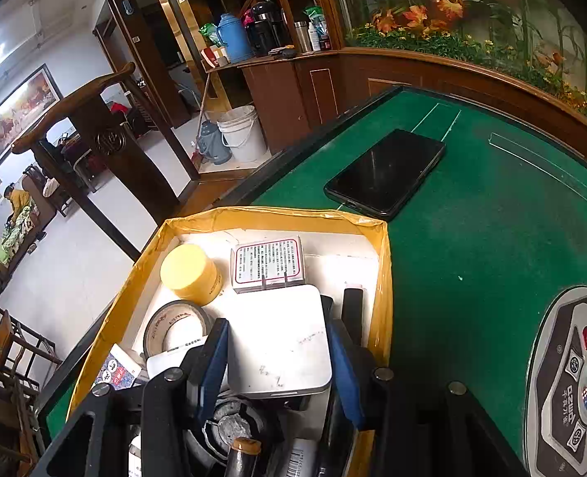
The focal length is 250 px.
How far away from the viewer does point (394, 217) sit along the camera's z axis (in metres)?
0.210

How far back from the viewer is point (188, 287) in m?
0.161

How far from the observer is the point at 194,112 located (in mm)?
3069

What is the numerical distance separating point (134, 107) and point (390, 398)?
4.480 m

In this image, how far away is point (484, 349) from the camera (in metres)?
0.122

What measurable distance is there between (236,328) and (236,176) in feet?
2.453

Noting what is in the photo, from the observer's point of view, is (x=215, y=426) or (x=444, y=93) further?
(x=444, y=93)

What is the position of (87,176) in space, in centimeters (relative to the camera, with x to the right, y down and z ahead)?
(-269.7, -89.2, 248.6)

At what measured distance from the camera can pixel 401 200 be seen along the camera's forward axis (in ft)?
0.694

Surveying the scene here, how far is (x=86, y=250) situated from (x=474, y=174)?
2541 mm

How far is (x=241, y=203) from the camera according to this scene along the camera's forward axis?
0.257m

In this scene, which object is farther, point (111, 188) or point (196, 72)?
point (111, 188)

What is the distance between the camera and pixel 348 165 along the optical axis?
0.258 meters

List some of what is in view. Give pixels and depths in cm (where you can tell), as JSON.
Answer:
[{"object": "green felt table", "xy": [466, 249], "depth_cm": 17.3}, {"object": "printed card pack", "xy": [268, 264], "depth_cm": 15.7}, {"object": "yellow-lined box", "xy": [276, 216], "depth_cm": 17.2}, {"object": "wooden chair", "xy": [86, 117], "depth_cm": 44.1}, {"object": "yellow-lidded jar", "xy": [189, 274], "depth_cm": 16.5}, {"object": "round control panel", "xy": [573, 390]}]

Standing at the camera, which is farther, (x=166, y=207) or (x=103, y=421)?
(x=166, y=207)

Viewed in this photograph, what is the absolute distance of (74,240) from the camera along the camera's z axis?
192.6 cm

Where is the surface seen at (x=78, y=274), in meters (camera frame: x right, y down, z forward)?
(-1.771, 0.261, 1.530)

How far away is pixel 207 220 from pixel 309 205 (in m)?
0.098
